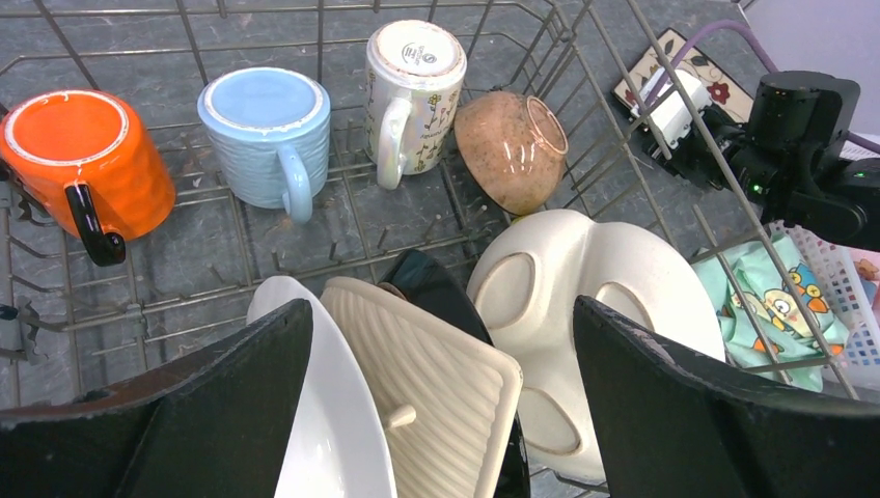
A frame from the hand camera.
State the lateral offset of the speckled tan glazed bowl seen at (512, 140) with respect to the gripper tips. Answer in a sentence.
In the left-right direction, the speckled tan glazed bowl is displaced from the claw by 6.2 centimeters to the right.
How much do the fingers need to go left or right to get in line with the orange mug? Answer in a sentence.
Measured sideways from the fingers, the position of the orange mug is 24.7 centimeters to the left.
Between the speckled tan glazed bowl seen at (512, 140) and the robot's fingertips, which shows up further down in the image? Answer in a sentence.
The robot's fingertips are further down in the image.
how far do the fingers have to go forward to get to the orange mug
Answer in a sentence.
Depth-wise, along the approach, the orange mug lies in front of the fingers by 16.4 centimeters.
